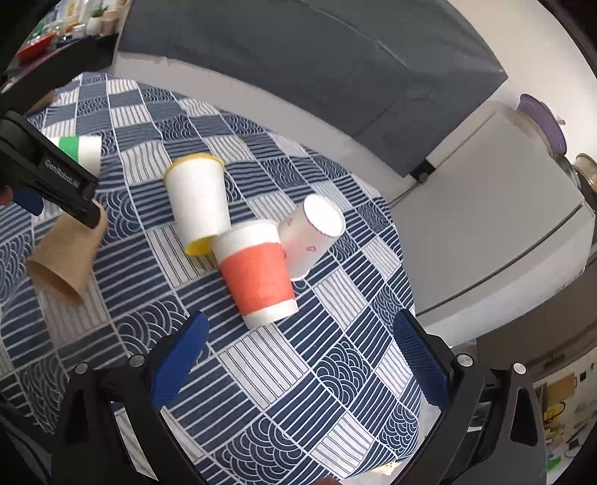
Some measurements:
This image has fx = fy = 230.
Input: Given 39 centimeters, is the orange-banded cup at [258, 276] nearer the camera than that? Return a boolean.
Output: True
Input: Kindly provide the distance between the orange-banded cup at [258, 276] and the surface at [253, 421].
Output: ~14.3 centimeters.
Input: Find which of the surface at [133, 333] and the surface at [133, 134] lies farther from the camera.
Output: The surface at [133, 134].
